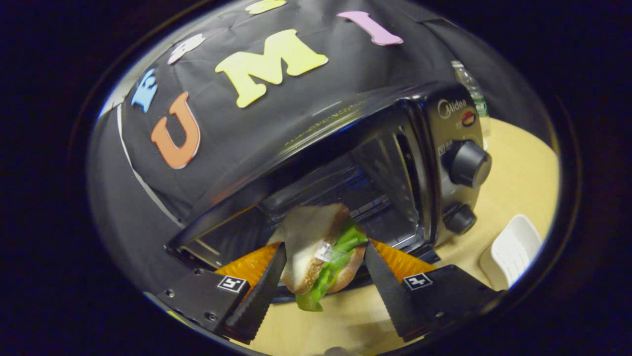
depth reading for the sandwich at (321,250) ... 12.3 centimetres.
depth reading for pixel (436,134) ... 6.5 centimetres.
depth reading for pixel (227,217) ... 9.6 centimetres.
depth reading for pixel (274,131) ... 48.2 centimetres.
depth reading for pixel (335,103) ... 45.8 centimetres.
